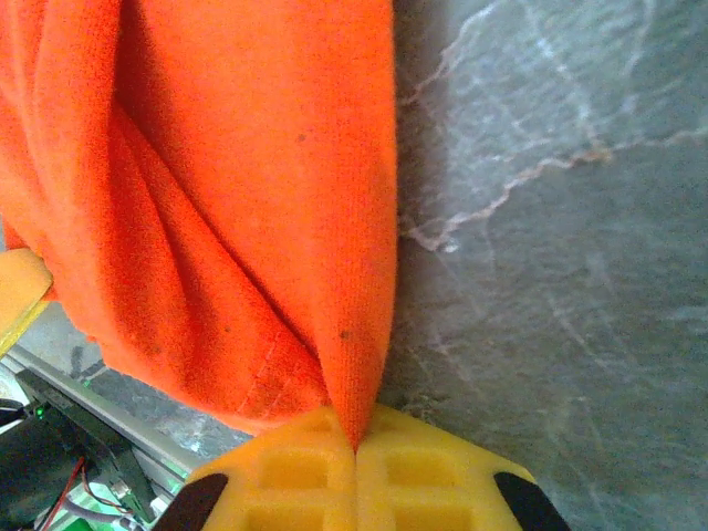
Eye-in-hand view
1. How far back from the lens is pixel (238, 249)?
3.4 inches
2. Compare the depth of pixel (22, 254) and pixel (351, 351). Which is farther?
Pixel (22, 254)
3. In this picture, how far from the camera is pixel (509, 365)?
2.6 inches
4. Please tell me the depth of pixel (295, 104) as seen from the camera.
2.4 inches
